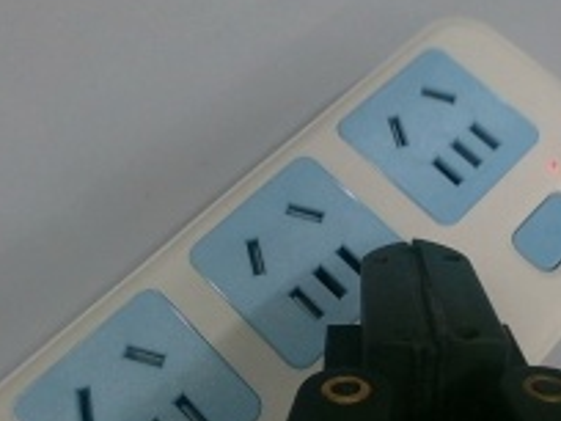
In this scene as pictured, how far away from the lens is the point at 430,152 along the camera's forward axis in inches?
5.06

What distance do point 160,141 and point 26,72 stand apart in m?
0.045

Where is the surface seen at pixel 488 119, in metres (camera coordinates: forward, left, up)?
(0.131, -0.047, 0.020)

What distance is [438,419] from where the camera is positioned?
0.076 meters

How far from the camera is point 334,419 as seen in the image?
0.210ft

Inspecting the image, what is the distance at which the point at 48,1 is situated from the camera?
190 millimetres

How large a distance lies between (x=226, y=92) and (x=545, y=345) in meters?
0.109

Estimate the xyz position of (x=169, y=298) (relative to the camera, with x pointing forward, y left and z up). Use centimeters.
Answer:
(11.9, 2.1, -1.7)

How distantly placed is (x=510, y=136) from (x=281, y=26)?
0.268 feet

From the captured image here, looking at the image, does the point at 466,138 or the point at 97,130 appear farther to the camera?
the point at 97,130

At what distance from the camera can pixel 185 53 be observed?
0.589 feet

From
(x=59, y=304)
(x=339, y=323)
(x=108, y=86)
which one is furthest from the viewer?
(x=108, y=86)

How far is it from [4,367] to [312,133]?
9.0cm

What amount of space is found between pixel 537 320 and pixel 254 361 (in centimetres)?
5.6

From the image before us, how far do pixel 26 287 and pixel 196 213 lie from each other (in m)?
0.045

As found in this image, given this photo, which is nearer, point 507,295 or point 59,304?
point 507,295

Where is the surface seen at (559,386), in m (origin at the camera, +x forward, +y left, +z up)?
(0.068, -0.034, -0.021)

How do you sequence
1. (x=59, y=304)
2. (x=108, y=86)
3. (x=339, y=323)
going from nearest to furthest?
(x=339, y=323)
(x=59, y=304)
(x=108, y=86)

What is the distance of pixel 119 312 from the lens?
0.117m

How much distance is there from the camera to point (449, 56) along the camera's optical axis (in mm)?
139

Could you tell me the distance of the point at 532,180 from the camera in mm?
125

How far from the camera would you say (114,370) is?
11.3 centimetres

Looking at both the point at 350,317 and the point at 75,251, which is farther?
the point at 75,251
